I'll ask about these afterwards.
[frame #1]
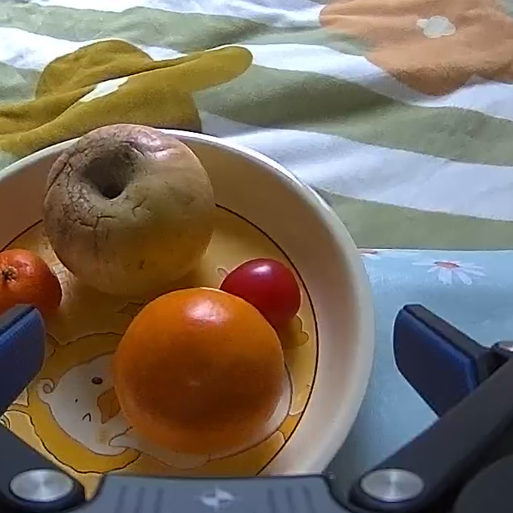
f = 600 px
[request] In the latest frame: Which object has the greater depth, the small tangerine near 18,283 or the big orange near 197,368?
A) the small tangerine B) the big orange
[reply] A
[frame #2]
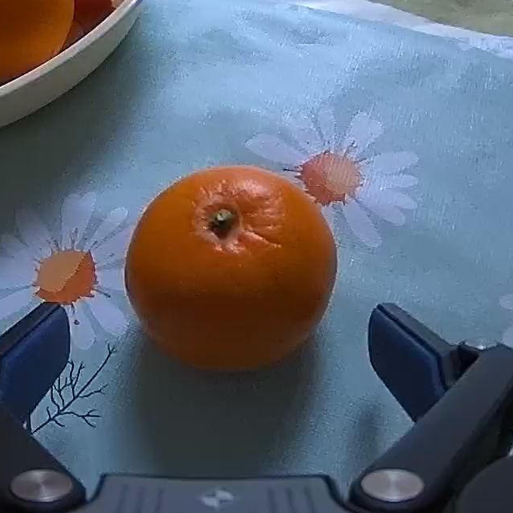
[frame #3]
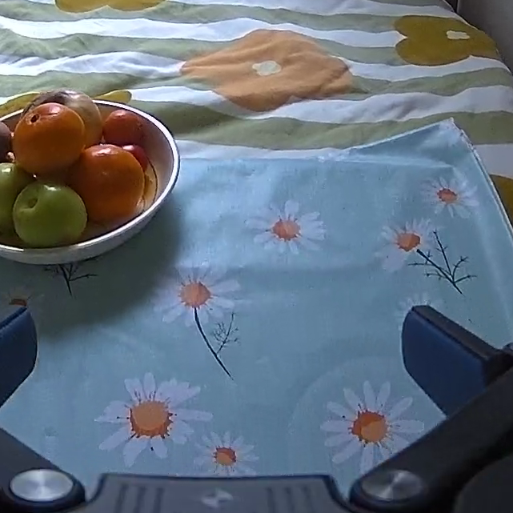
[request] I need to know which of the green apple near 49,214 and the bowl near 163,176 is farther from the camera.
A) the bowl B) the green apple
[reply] A
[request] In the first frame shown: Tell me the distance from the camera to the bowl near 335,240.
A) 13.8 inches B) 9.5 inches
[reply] B
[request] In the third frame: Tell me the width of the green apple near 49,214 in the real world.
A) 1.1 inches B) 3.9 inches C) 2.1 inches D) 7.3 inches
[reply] C
